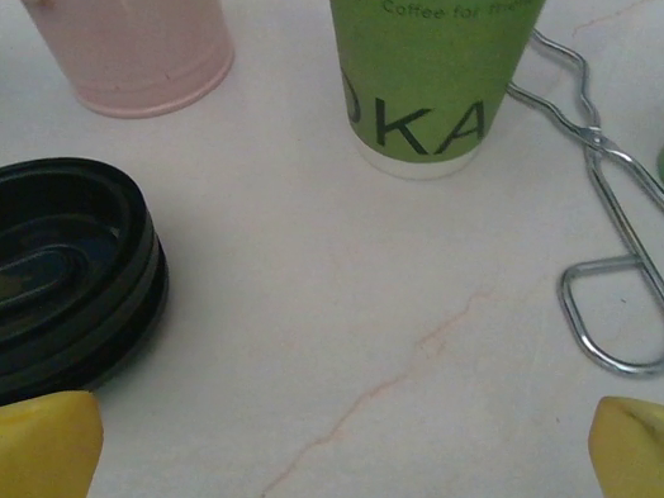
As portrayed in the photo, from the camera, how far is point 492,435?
163 millimetres

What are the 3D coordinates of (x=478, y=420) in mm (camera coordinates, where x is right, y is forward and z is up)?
(49, 166, -57)

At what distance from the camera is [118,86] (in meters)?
0.24

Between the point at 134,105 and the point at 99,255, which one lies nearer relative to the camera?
the point at 99,255

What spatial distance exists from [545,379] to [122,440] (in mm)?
147

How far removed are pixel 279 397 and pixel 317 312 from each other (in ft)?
0.11

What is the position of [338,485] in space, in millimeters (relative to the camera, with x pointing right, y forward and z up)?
(2, 158, -75)

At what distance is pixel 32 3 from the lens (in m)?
0.20

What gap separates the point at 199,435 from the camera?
0.553 ft

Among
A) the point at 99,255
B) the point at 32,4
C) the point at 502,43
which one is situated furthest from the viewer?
the point at 32,4

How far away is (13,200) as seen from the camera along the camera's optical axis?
0.19m

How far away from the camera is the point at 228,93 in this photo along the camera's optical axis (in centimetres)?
26.2

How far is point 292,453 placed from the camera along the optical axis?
16.4 cm

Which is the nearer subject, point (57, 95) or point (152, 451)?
point (152, 451)

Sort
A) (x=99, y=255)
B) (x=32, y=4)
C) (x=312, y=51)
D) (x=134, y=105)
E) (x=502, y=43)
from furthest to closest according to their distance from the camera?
1. (x=312, y=51)
2. (x=134, y=105)
3. (x=32, y=4)
4. (x=99, y=255)
5. (x=502, y=43)

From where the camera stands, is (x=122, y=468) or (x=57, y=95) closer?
(x=122, y=468)

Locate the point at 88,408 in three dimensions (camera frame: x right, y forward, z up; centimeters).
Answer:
(-4.5, 9.2, -2.9)

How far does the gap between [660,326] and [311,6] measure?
253 mm

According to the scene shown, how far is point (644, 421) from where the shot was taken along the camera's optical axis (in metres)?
0.08

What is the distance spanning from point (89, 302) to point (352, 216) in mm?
110

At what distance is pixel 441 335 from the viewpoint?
0.601 feet

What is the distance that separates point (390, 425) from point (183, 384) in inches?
2.93

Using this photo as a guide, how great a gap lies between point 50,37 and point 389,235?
176 millimetres
